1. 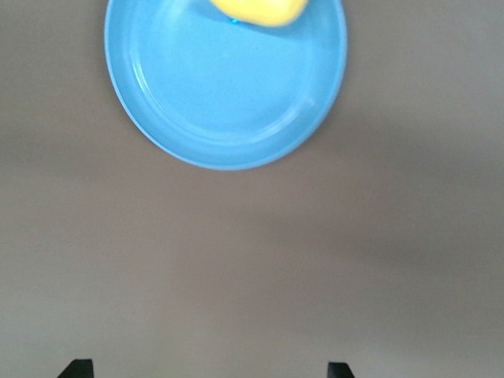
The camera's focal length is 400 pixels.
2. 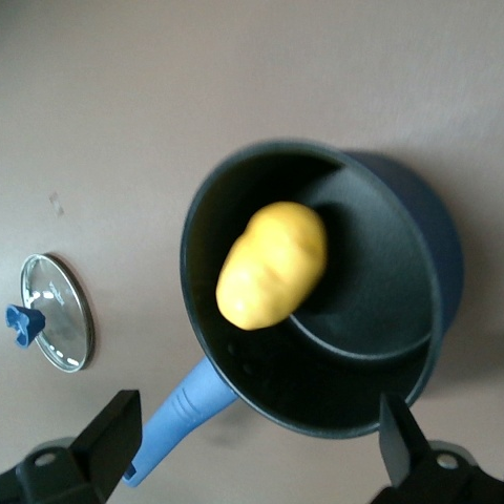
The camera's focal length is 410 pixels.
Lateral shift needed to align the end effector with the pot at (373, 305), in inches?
Right by 2.7 inches

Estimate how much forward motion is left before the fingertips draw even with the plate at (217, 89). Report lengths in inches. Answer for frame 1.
8.4 inches

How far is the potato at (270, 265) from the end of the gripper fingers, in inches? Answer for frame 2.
4.2 inches

